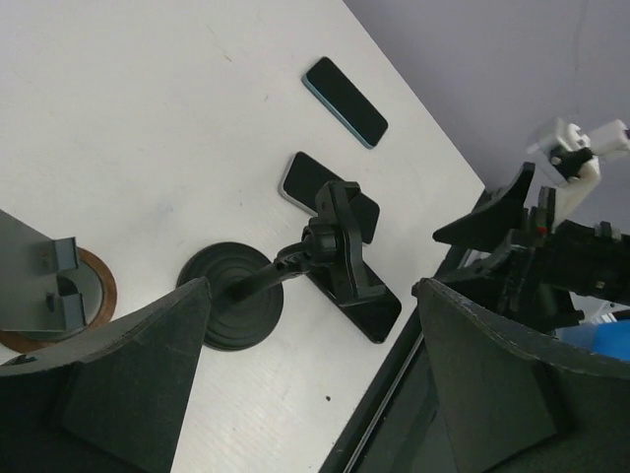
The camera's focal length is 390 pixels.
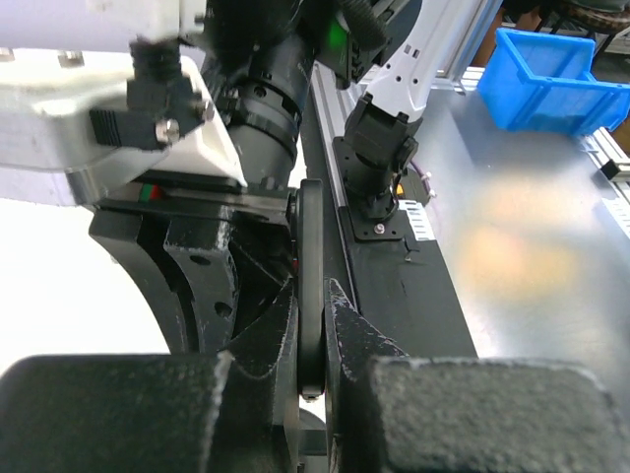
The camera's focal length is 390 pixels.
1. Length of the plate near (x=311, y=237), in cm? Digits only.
6.8
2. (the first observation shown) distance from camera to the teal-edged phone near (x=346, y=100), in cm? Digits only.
57.0
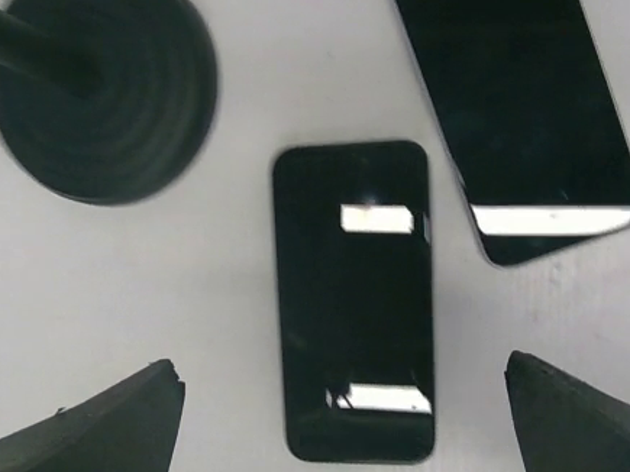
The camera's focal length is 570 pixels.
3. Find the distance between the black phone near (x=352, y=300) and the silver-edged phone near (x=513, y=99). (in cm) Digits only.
11.0
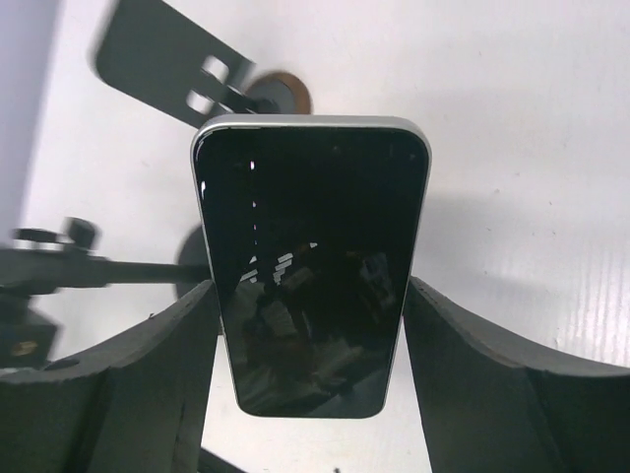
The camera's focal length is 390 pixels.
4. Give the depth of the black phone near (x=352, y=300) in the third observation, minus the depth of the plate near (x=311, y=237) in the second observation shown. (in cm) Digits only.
13.5
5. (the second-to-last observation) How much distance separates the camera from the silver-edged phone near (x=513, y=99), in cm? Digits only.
23.5
